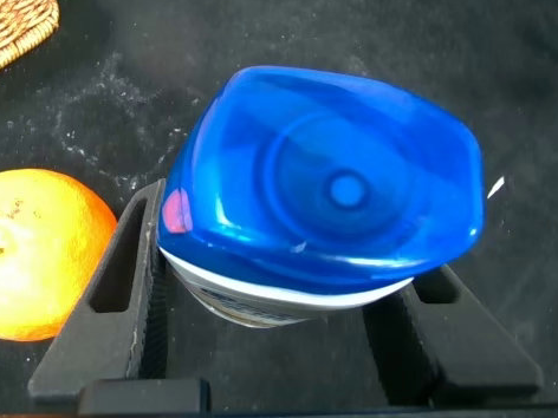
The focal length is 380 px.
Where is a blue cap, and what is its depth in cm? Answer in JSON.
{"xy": [324, 197], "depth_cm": 6.3}
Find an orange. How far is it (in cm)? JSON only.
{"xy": [25, 227], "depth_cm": 13.8}
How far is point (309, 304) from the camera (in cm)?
7.2
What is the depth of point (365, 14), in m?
0.28
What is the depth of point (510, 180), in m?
0.25
